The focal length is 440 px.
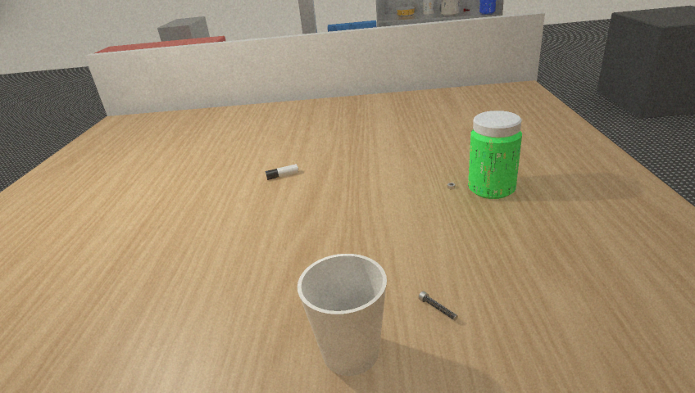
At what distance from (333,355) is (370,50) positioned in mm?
778

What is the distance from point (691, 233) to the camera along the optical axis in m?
0.481

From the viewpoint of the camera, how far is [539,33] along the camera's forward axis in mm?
958

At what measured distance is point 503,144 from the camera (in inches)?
20.95

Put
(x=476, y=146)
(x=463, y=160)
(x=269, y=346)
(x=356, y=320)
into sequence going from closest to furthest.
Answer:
1. (x=356, y=320)
2. (x=269, y=346)
3. (x=476, y=146)
4. (x=463, y=160)

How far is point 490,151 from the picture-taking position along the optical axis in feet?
1.771

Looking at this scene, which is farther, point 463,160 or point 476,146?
point 463,160

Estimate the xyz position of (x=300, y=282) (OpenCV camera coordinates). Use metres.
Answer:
(-0.037, 0.067, 0.348)

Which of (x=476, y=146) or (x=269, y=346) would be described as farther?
(x=476, y=146)

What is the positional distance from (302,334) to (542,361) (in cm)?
20.5

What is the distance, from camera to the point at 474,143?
55.5cm

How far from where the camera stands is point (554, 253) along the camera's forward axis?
0.473 m

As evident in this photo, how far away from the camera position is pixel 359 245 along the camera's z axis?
1.698ft

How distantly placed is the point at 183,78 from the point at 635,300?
3.154 ft

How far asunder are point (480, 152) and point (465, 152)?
157 mm

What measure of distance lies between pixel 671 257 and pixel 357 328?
1.138ft

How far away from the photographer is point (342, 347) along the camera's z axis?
340 millimetres

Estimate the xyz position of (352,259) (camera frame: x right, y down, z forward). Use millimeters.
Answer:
(4, 53, 372)

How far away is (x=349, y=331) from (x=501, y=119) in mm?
343

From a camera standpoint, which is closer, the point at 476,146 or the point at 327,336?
the point at 327,336

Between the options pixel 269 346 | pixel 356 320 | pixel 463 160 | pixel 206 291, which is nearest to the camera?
pixel 356 320

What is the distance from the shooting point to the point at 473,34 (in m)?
0.962

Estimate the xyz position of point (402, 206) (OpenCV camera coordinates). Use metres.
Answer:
(0.073, 0.013, 0.582)
